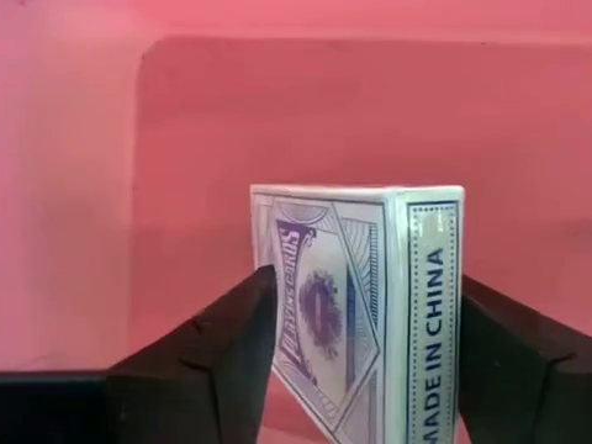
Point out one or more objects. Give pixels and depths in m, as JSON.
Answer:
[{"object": "blue-and-white card pack", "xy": [354, 310], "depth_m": 0.091}]

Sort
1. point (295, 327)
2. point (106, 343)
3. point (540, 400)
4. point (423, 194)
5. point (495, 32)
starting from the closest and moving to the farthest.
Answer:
point (540, 400) → point (423, 194) → point (295, 327) → point (495, 32) → point (106, 343)

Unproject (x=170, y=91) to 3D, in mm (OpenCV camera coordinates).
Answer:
(-56, -59, 185)

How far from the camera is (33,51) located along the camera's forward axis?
0.666 feet

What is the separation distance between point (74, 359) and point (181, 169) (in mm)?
115

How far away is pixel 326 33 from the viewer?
16.2 cm

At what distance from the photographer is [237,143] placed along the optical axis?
0.177 m

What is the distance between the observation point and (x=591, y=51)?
133mm

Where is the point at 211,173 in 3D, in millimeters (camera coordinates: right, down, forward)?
(-37, -22, 182)

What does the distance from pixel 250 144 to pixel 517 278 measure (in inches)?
4.71

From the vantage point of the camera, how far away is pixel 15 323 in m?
0.220

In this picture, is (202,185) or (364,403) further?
(202,185)

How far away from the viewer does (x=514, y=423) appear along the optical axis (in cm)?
6.5

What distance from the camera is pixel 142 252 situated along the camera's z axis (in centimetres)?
19.5

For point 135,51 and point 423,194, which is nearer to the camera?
point 423,194

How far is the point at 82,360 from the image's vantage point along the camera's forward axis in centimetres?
21.0

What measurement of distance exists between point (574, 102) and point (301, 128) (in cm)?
10.2

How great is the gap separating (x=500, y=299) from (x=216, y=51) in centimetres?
15.3
